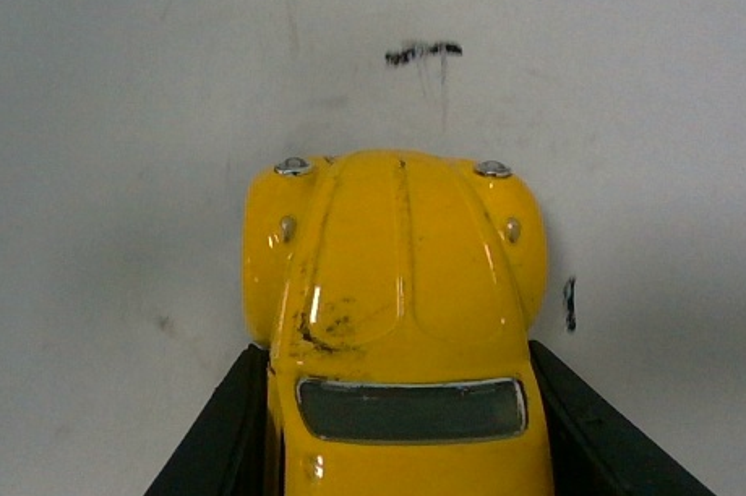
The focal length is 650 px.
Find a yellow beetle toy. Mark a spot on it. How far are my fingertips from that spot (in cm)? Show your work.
Where the fingertips would meet: pixel (359, 365), depth ~ 10.0 cm
Yellow beetle toy: pixel (398, 312), depth ~ 8.5 cm
Ahead = object depth - fingertip depth = 8.5 - 10.0 = -1.5 cm
Right of the fingertips ~ 0.4 cm
Down from the fingertips ~ -1.0 cm
Straight-line distance = sqrt(ahead**2 + right**2 + down**2) = sqrt((-1.5)**2 + 0.4**2 + (-1.0)**2) = 1.8 cm
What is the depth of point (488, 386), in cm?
8.2
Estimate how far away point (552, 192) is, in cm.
12.0
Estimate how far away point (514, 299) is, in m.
0.088
